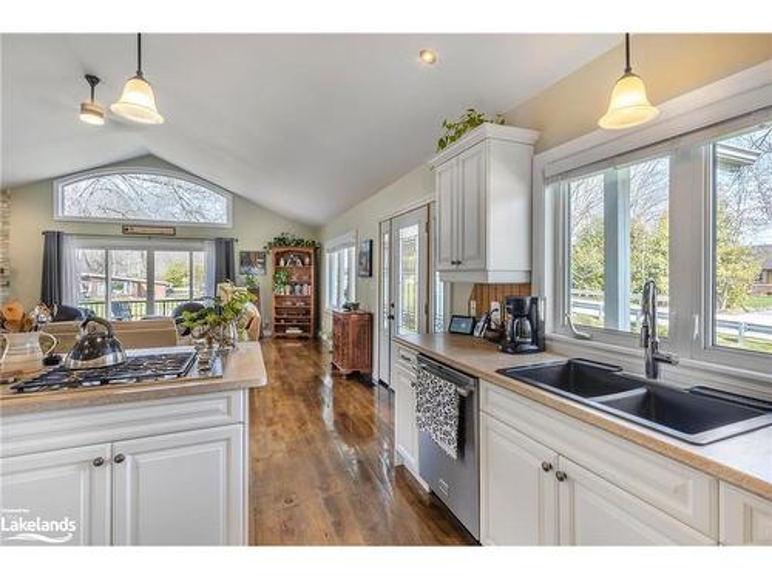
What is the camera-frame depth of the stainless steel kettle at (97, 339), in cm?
160.0
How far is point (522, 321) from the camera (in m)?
2.061
